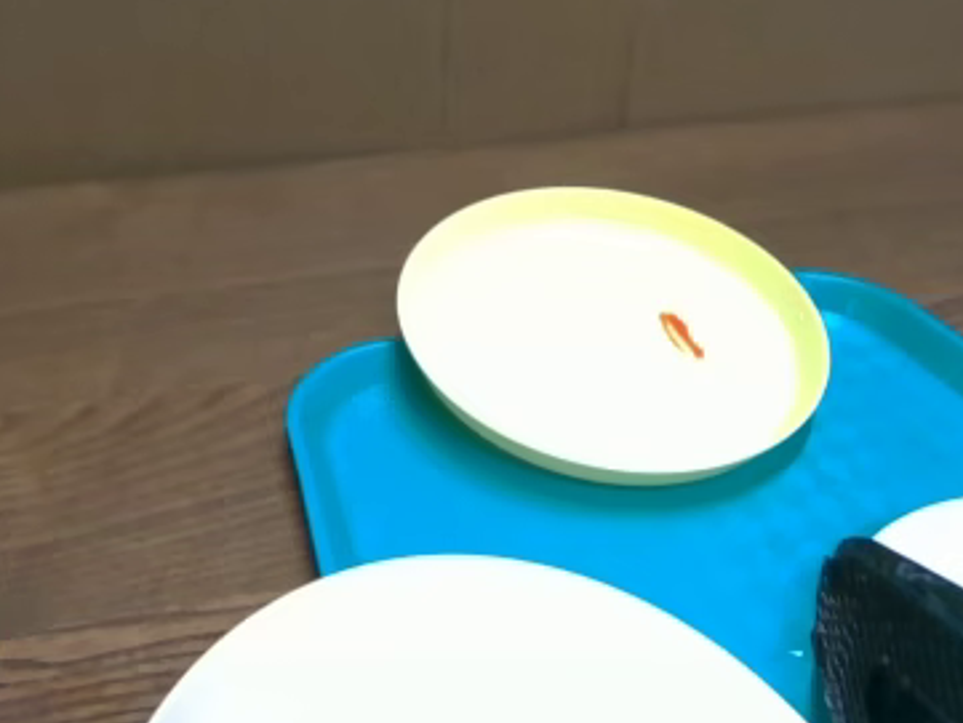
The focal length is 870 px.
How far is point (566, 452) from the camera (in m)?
0.336
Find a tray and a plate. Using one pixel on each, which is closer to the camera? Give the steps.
Tray: pixel (932, 428), depth ≈ 35.9 cm
Plate: pixel (617, 334), depth ≈ 39.7 cm
Depths: 35.9 < 39.7
Answer: tray
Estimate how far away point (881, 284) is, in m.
0.465
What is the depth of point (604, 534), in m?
0.313
